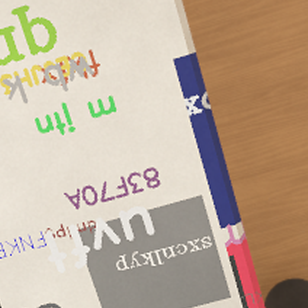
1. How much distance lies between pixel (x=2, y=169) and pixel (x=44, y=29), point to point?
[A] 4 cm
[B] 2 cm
[A] 4 cm
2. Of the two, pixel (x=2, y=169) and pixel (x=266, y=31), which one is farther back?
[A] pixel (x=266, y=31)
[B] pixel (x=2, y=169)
[A] pixel (x=266, y=31)
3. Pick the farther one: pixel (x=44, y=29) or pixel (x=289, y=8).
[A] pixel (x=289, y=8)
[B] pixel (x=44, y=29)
[A] pixel (x=289, y=8)
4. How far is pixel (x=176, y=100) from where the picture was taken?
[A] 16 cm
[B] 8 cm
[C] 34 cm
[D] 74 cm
[A] 16 cm
